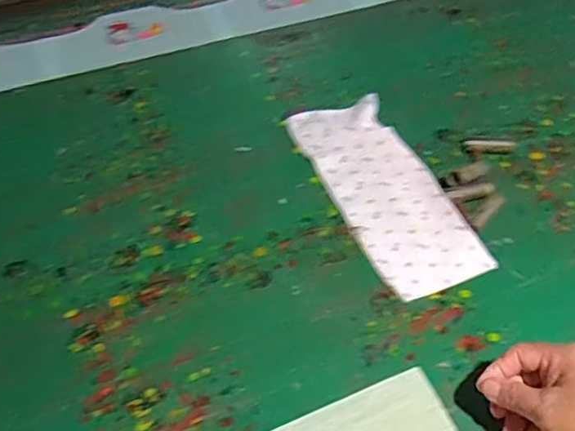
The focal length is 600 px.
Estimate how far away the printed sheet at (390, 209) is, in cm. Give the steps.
Edges: (323, 110), (450, 288)
Physical size ≈ 26.3 cm
Size in pixels = √((450 − 323)² + (288 − 110)²) = 219 px
Distance from the camera = focal length × physical size ÷ size in pixels = 600 × 26.3 ÷ 219 = 72.1 cm
